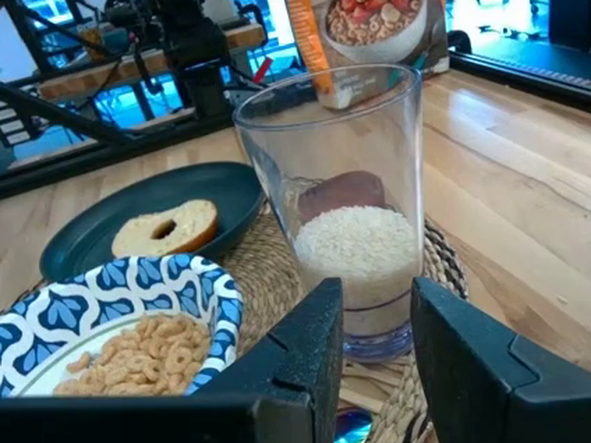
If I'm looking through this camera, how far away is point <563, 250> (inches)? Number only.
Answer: 11.3
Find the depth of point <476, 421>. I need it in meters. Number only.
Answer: 0.068
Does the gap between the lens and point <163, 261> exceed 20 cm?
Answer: Yes.
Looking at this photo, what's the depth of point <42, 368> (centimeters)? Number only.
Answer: 30.8
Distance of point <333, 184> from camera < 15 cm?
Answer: No.
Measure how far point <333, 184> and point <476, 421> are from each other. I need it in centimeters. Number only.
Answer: 13.9
